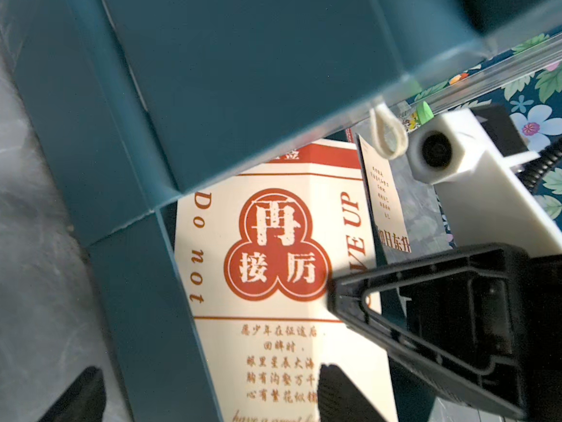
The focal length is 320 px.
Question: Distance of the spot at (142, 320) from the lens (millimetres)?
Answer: 119 mm

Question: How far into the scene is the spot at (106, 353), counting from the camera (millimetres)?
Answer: 136 mm

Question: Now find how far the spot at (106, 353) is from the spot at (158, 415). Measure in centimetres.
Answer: 3.6 cm

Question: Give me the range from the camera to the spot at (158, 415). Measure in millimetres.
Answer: 124 mm

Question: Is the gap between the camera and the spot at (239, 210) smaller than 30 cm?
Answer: yes

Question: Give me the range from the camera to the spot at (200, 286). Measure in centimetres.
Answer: 14.4 cm

